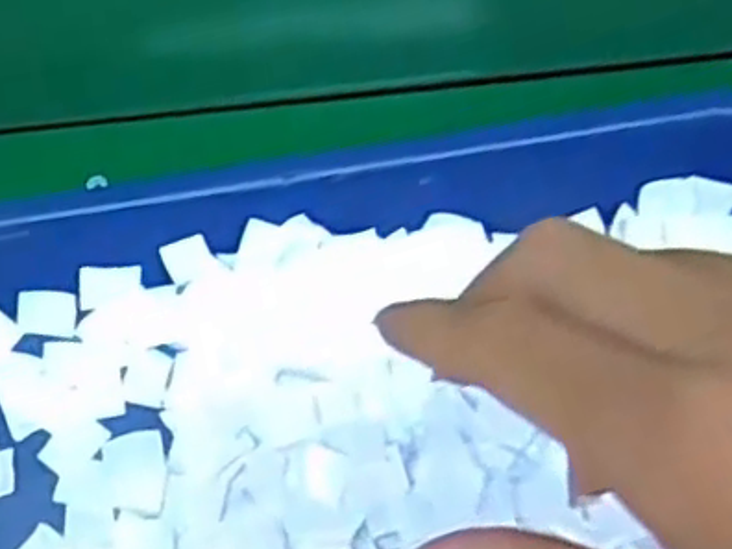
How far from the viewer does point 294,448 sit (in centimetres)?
33.4

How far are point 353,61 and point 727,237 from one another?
0.865 ft

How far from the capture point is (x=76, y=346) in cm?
35.4

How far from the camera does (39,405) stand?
0.35m

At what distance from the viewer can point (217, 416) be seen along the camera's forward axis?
34.0 centimetres

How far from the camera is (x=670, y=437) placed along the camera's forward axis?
0.538ft

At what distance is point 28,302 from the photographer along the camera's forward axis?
357 mm

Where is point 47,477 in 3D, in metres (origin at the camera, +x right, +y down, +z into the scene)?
(-0.103, 0.065, 0.338)

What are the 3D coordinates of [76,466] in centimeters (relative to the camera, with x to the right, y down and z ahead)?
(-9.4, 6.2, 34.0)

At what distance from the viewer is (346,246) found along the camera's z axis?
0.36 metres

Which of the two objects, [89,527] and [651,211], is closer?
[89,527]

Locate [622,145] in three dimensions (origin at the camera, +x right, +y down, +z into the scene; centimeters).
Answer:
(9.2, -4.7, 36.9)

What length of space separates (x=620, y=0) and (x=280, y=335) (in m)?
0.26

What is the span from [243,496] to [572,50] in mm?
298

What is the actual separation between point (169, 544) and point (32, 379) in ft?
0.24

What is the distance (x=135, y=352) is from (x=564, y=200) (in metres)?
0.16

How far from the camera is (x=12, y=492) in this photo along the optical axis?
13.22 inches

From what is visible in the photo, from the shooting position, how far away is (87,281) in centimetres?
35.7

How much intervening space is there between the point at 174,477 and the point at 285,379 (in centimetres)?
4.7
